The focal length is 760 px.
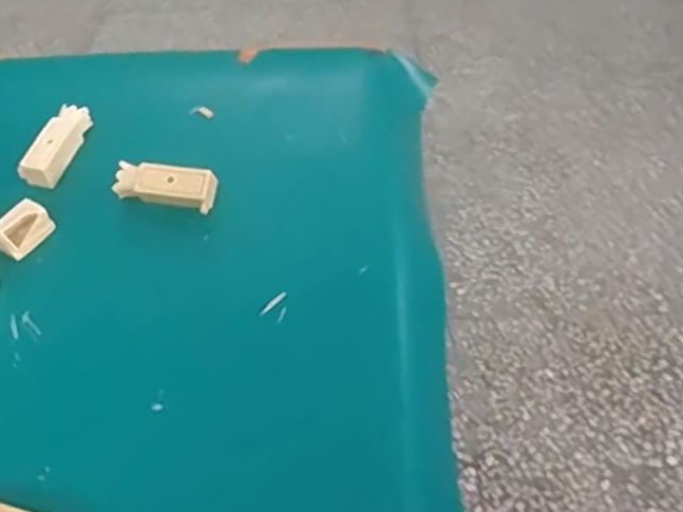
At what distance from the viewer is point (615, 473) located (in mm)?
1137

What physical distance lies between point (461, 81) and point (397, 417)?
125.7 cm

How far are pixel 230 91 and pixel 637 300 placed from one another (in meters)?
0.96

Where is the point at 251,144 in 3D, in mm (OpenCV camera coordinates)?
(-62, -77, 516)

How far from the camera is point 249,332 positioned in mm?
418

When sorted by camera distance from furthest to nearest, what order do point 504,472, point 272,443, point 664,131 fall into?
point 664,131 > point 504,472 > point 272,443

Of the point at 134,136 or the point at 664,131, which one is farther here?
the point at 664,131

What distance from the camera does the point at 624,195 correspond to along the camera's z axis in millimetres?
1417

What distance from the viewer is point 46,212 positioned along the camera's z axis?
1.505 ft

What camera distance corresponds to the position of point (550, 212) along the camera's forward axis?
4.600 ft

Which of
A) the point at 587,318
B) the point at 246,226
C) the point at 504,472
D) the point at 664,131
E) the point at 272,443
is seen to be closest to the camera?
the point at 272,443

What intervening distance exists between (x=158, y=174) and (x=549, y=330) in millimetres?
932

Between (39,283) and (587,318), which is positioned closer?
(39,283)

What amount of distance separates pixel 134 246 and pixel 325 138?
0.509 ft

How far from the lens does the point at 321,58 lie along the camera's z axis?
1.832 feet

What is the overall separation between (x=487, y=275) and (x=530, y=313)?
0.10m

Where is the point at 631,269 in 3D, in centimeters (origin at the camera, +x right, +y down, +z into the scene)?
(47.8, 2.0, 133.2)

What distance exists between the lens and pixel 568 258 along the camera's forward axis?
4.432 feet

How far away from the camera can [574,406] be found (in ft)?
3.91

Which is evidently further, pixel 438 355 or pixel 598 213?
pixel 598 213

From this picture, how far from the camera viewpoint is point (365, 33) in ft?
5.73

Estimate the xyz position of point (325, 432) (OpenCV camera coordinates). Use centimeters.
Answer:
(-0.9, 8.8, 38.9)

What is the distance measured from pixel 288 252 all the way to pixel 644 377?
3.016 ft
